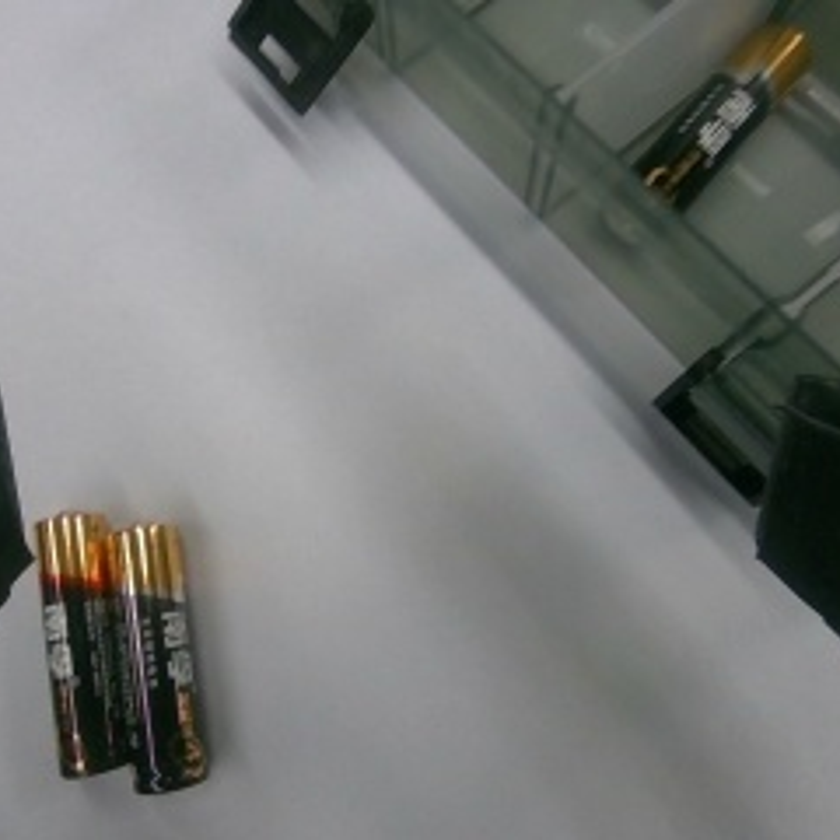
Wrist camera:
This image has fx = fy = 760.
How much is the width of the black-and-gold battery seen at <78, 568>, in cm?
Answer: 1.3 cm
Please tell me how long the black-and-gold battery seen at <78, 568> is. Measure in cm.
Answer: 4.8 cm
